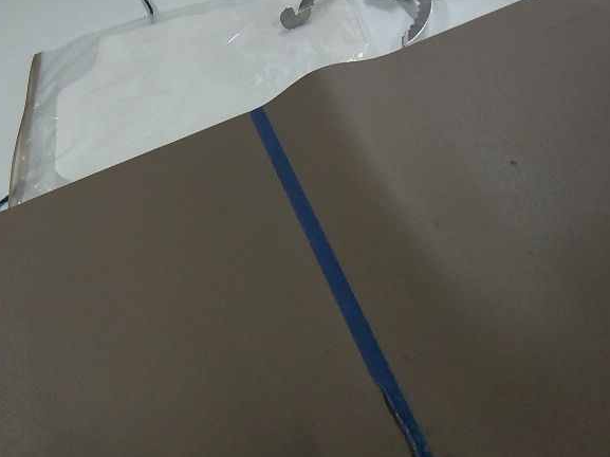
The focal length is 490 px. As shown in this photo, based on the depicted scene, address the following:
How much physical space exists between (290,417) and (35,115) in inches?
17.83

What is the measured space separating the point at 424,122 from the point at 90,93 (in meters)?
0.38

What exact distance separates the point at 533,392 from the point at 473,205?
0.10 meters

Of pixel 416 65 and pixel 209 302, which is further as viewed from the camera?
pixel 416 65

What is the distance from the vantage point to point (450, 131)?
30.5cm

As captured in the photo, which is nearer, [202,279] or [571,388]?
[571,388]

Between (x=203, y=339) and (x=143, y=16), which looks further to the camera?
(x=143, y=16)

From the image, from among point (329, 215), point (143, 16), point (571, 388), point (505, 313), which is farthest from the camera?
point (143, 16)

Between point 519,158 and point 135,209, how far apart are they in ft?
0.78

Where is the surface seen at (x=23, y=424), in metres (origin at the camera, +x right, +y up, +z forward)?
(-0.149, -0.104, 0.256)

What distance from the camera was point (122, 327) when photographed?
27.5 cm

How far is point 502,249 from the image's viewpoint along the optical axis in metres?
0.26

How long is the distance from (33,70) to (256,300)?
46.7 centimetres

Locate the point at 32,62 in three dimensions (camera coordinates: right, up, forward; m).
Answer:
(-0.319, 0.194, 0.571)

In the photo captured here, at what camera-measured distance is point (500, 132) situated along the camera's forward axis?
299mm

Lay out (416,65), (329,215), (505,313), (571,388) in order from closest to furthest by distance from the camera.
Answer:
(571,388), (505,313), (329,215), (416,65)

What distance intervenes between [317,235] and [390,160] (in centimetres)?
6.6

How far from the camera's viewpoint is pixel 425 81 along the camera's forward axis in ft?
1.07

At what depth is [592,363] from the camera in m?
0.23

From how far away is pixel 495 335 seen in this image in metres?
0.24

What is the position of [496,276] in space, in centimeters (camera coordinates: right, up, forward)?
(9.9, -2.5, 25.5)

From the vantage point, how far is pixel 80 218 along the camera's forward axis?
317 mm

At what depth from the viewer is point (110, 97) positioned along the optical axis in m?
0.51
